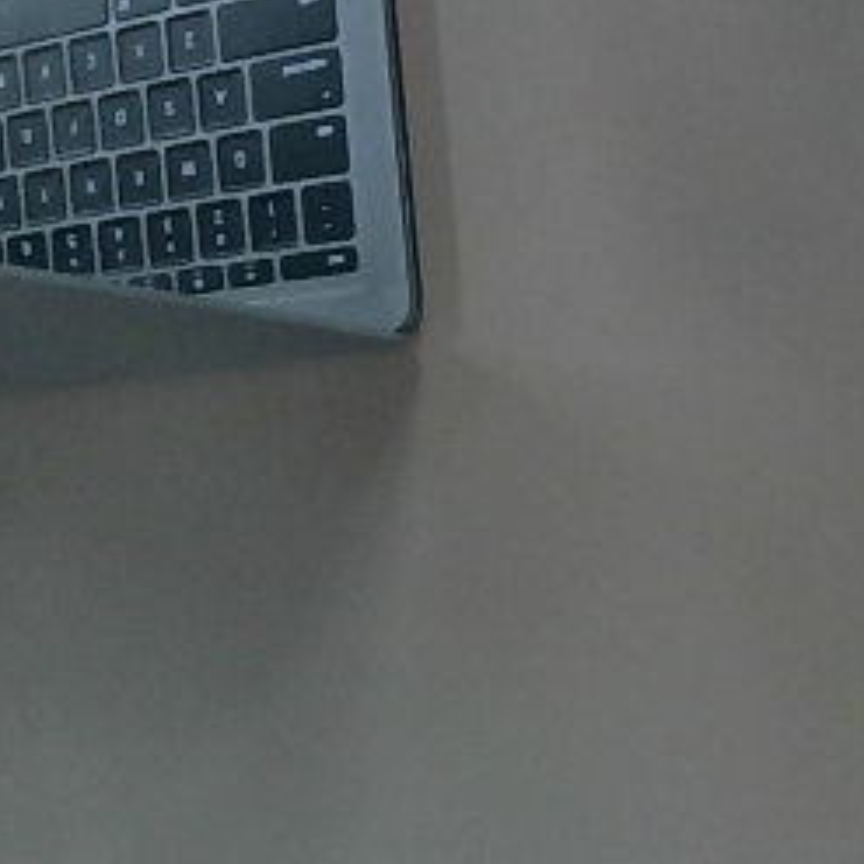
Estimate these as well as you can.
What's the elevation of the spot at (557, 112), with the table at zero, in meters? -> approx. 0.000 m
